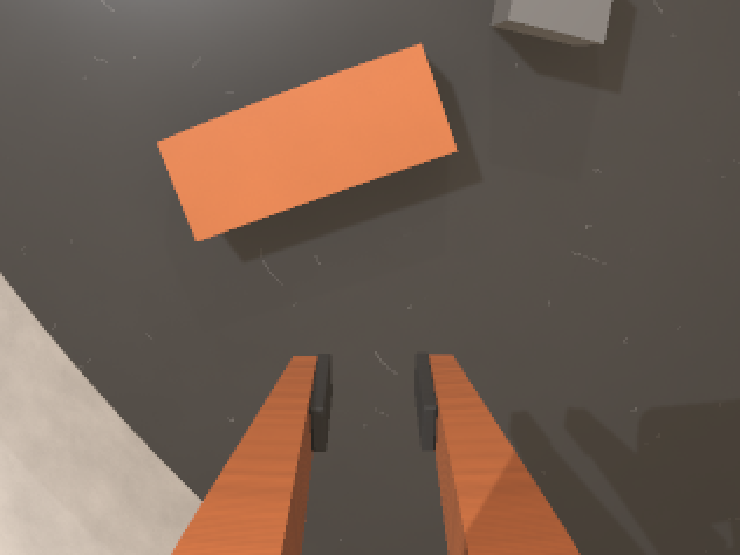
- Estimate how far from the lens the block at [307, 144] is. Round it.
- 22 cm
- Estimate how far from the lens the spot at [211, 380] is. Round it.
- 28 cm
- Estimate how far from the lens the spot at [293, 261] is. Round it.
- 26 cm
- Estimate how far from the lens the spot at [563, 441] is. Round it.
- 29 cm
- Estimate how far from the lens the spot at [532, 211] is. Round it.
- 26 cm
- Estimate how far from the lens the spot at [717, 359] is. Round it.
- 28 cm
